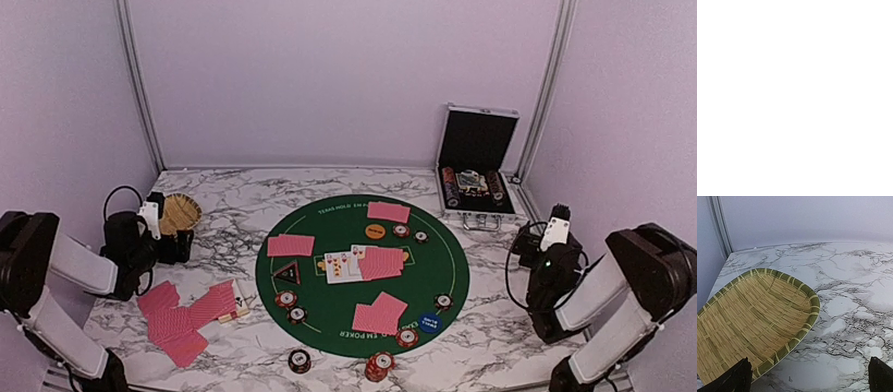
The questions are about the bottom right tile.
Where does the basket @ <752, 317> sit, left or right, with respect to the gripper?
left
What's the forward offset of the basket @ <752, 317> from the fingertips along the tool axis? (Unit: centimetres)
11.4
